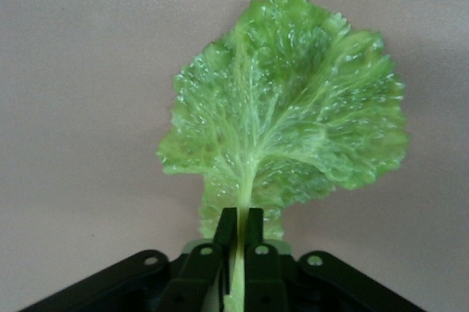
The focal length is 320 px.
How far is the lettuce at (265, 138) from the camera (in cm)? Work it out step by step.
Actual size: about 13.0 cm
Edge pixels: (202, 196), (379, 34)
Size in pixels = sqrt((379 - 202)^2 + (196 - 34)^2) = 240 px
Depth = focal length * actual size / size in pixels = 320 * 13.0 / 240 = 17.3 cm
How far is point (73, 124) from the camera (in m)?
0.191
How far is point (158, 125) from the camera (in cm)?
18.6
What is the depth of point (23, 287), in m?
0.233
